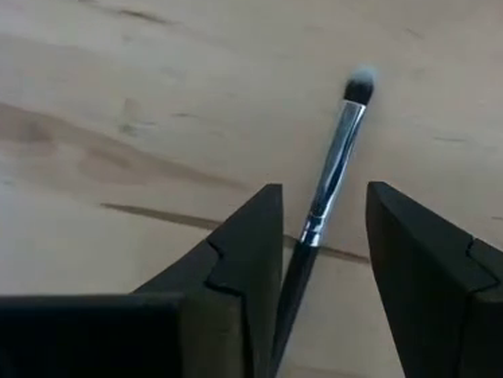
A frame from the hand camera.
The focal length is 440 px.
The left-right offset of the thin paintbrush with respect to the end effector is 0.9 cm to the right.
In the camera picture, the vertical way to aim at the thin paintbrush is up.
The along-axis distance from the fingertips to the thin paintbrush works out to 2.5 cm.
